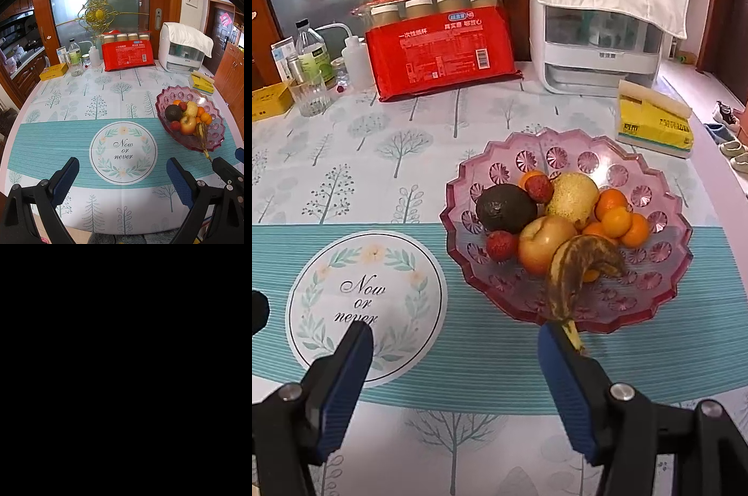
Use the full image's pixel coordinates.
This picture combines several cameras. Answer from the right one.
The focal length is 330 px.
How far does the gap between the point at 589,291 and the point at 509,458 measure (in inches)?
7.44

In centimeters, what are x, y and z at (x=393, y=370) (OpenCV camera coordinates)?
(-10.6, 12.7, 30.8)

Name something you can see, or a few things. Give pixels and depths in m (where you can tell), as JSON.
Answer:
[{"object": "pink glass fruit bowl", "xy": [656, 188]}, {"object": "browned banana", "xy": [571, 280], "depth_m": 0.261}, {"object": "pale melon", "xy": [571, 193], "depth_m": 0.354}, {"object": "avocado", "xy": [505, 209], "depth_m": 0.340}, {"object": "apple", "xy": [542, 236], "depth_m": 0.321}]

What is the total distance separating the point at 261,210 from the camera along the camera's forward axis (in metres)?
0.43

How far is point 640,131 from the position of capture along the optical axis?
1.575 feet

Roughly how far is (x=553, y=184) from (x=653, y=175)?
13.8 centimetres

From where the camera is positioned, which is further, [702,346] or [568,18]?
[568,18]

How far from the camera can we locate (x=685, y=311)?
0.34m

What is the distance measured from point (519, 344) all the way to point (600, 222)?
0.16 m

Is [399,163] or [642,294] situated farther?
[399,163]

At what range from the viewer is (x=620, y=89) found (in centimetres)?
47.6

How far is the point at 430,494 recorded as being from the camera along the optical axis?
23.7 cm

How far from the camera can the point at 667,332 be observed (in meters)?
0.33

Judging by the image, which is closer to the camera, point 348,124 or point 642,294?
point 642,294

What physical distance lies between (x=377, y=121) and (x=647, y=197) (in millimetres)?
487

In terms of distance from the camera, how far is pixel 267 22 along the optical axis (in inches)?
21.50

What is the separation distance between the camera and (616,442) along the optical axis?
0.07 meters

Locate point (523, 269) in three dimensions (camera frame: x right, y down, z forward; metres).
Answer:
(0.025, 0.023, 0.352)
